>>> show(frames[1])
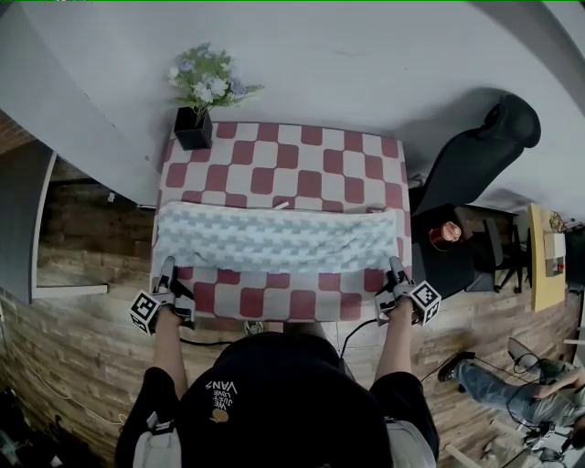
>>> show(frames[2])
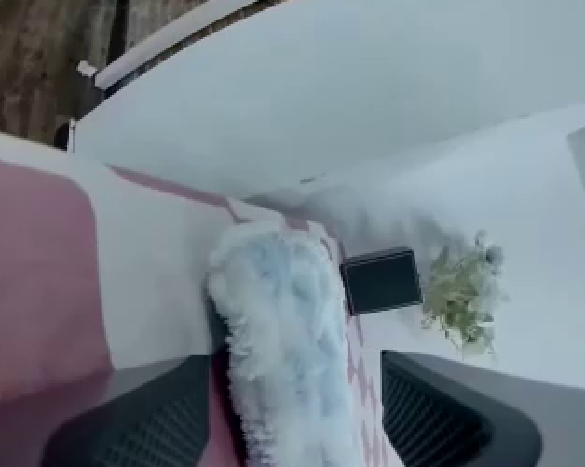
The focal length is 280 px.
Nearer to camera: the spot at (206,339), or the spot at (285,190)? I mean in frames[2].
spot at (206,339)
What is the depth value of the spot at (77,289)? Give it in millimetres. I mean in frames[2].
72
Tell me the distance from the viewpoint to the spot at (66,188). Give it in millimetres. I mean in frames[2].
74
